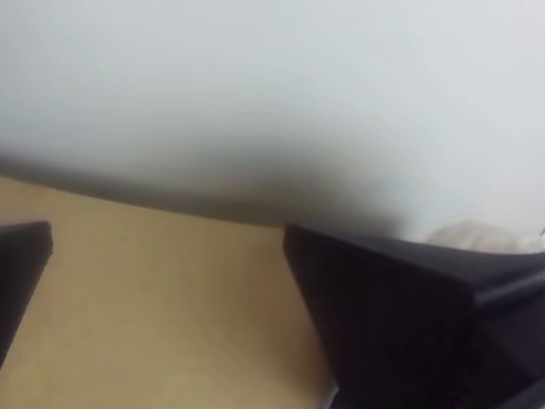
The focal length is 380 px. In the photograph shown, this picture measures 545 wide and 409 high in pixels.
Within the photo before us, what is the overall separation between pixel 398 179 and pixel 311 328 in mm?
296

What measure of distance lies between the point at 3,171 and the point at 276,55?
53.5cm

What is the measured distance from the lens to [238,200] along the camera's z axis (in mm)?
600

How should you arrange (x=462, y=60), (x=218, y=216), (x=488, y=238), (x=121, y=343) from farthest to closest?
(x=218, y=216)
(x=462, y=60)
(x=121, y=343)
(x=488, y=238)

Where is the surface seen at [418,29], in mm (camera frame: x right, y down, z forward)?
(190, -198, 406)

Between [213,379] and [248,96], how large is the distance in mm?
336

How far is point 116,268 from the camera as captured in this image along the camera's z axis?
0.38m

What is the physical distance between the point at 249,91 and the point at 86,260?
0.934 feet

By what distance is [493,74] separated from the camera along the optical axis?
17.49 inches

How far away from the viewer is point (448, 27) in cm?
40.3

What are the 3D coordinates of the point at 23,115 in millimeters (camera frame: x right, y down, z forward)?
(-384, -131, 488)

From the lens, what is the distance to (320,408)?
0.31m

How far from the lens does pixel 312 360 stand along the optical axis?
34.8 centimetres

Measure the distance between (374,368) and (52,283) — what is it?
1.205 feet

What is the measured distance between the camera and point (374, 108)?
0.48 metres

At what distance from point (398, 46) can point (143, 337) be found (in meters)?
0.43

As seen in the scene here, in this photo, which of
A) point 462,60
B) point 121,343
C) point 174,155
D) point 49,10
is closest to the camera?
point 121,343

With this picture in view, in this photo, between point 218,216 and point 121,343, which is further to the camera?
point 218,216

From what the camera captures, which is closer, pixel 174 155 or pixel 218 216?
pixel 174 155

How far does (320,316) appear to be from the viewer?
9.8 cm

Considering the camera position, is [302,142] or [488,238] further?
[302,142]

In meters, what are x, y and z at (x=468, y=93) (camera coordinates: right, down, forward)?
(0.283, -0.135, 0.467)

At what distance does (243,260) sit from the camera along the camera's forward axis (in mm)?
419
